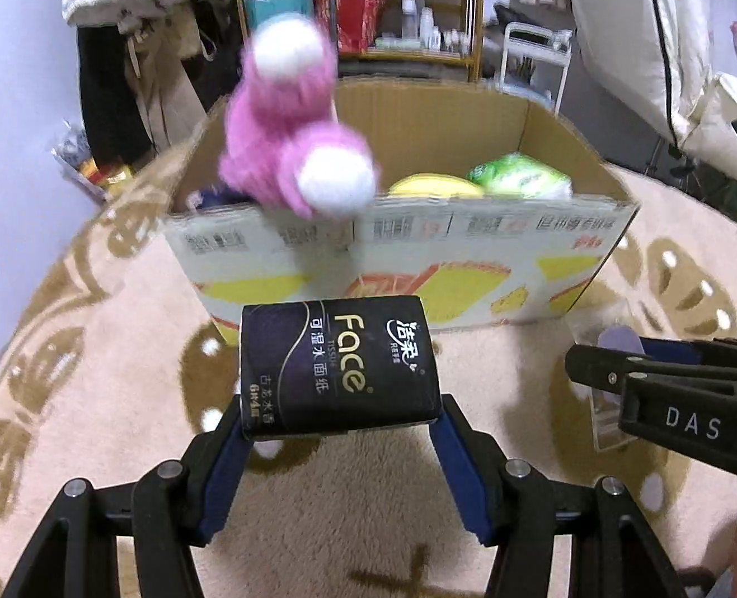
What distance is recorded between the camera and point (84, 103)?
0.602m

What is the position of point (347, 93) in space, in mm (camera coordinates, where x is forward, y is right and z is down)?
(218, -12, -150)

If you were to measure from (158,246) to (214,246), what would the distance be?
0.676 feet

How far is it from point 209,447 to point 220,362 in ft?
0.462

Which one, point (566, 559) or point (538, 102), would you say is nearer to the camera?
point (566, 559)

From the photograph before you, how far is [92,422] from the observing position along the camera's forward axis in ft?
0.564

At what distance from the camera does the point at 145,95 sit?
723mm

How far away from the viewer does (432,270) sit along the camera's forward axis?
172 millimetres

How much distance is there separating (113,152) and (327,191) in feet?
3.490

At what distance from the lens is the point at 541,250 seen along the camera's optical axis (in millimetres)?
168

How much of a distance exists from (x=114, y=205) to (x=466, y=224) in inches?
17.32

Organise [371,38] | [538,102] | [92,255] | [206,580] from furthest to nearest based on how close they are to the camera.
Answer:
[371,38]
[92,255]
[538,102]
[206,580]

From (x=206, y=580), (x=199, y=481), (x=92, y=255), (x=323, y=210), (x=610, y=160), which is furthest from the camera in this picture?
(x=610, y=160)

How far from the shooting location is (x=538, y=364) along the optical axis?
0.212 metres

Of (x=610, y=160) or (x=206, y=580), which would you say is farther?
(x=610, y=160)

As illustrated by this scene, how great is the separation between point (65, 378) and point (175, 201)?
0.197 metres

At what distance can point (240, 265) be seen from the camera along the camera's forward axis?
150mm

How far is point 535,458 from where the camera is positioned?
17.2cm

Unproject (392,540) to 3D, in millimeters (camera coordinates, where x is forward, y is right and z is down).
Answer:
(147, 15, 125)

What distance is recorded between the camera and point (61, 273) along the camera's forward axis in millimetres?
280

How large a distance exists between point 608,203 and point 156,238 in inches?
14.64

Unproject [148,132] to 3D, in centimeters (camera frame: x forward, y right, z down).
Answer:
(80.9, -66.0, -52.4)

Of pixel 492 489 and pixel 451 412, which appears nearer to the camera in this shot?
pixel 492 489
